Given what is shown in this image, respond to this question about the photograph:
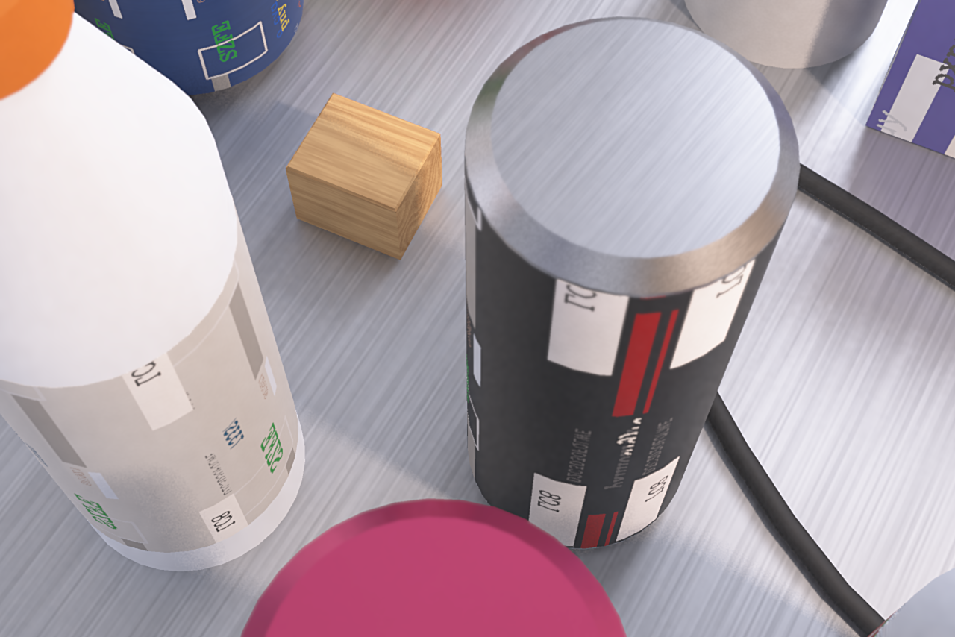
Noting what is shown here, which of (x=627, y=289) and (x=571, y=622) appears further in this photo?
(x=627, y=289)

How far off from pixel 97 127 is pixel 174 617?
15.3 cm

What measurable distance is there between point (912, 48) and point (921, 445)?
10.1 centimetres

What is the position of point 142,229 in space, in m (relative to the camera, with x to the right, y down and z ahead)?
(-0.051, -0.013, 0.198)

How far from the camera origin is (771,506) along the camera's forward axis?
312 millimetres

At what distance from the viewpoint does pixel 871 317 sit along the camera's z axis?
34.1 centimetres

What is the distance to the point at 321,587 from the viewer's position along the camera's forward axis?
0.172 metres

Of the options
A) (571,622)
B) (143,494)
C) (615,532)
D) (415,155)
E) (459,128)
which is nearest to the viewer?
(571,622)

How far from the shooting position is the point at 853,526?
12.42 inches

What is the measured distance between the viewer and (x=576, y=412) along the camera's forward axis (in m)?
0.238

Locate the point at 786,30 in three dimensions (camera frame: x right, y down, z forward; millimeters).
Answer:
(85, -80, 364)

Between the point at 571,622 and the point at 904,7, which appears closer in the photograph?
the point at 571,622

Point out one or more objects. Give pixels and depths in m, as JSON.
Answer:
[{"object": "can", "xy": [612, 263], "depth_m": 0.195}]

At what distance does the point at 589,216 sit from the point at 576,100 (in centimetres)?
2.2

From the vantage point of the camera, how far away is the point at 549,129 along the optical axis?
0.674 ft

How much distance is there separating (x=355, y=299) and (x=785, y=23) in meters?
0.140

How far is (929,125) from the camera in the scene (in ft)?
1.172

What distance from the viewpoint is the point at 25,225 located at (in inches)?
7.39
